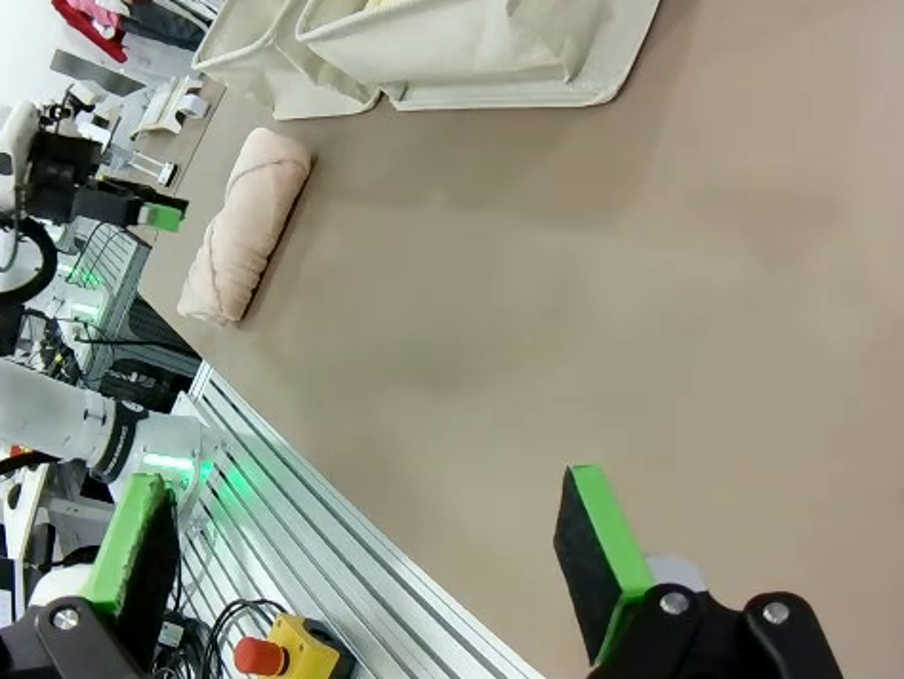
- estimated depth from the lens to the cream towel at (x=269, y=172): 27.1in.
